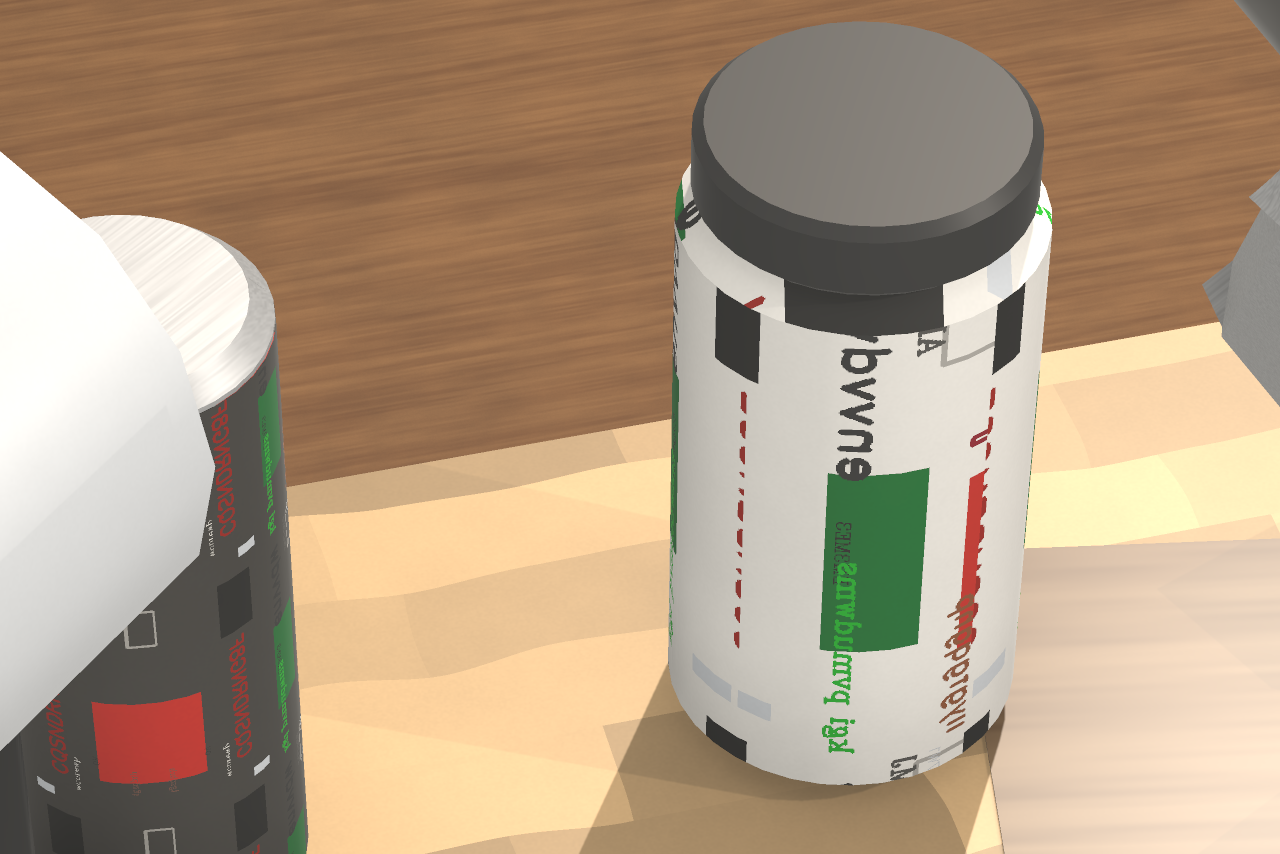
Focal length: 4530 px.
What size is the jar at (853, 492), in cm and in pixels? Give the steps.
Real span ≈ 14.3 cm
Endpoints: (843, 784), (870, 22)
Span in the image = √((870 - 843)² + (784 - 22)²) = 762 px
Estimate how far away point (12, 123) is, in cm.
222.8
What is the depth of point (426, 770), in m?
0.844
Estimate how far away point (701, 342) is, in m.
0.782
